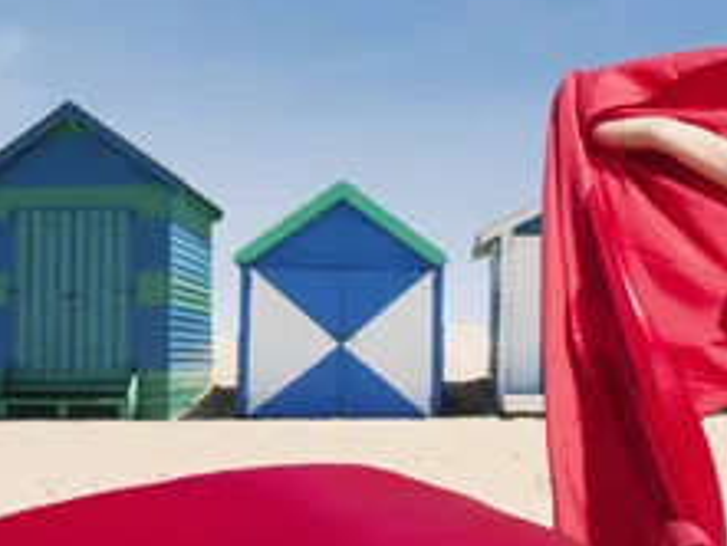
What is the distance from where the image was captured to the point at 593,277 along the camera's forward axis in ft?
10.2

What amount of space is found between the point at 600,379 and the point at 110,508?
1828 mm

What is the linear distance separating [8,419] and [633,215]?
14598mm

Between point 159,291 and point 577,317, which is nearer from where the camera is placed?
point 577,317

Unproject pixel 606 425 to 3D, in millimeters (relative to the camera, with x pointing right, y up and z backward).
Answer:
(589, -370, -2969)

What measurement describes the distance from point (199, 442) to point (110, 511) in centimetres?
1208

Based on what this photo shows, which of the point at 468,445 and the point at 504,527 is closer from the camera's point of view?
the point at 504,527

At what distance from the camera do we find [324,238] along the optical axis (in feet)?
55.7

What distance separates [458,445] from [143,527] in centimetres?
1155

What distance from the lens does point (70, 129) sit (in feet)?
55.8

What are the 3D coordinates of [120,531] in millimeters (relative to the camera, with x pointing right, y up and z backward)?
(-266, -283, -1358)

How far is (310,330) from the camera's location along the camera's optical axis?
16833mm

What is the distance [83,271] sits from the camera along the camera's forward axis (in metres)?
16.8

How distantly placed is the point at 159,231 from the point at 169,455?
5.60 meters

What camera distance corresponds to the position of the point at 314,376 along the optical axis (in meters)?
16.8

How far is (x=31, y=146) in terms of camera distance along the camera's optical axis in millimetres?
16953

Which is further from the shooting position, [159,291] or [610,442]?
[159,291]

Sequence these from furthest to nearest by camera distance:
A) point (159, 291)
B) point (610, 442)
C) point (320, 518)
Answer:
point (159, 291), point (610, 442), point (320, 518)

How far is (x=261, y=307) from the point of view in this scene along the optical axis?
16.8m

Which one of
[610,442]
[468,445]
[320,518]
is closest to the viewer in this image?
[320,518]

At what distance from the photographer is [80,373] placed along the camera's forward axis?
55.2 ft

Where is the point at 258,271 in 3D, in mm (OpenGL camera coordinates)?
(-1421, 18, -16835)

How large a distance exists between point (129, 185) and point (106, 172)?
36cm
